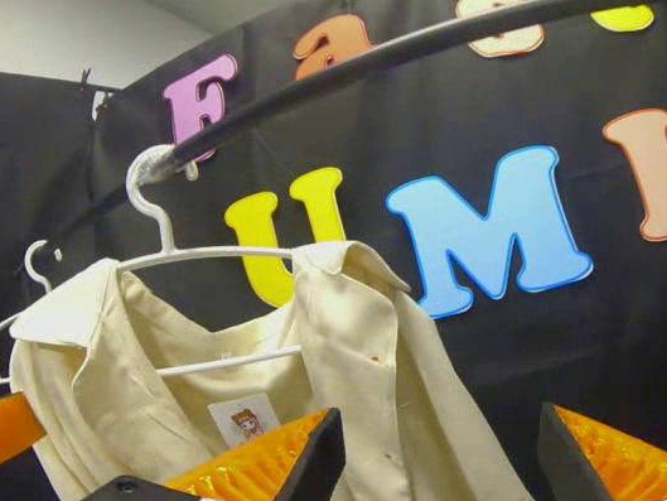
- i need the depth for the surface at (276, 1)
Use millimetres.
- The depth is 2394 mm.
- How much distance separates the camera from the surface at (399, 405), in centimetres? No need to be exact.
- Approximately 28 cm.
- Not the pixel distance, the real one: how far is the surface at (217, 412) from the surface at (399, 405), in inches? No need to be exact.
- Just about 6 in.
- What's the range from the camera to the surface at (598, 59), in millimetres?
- About 632 mm.
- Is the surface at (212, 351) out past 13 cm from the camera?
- yes
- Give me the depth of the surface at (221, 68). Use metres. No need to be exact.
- Roughly 0.98 m.
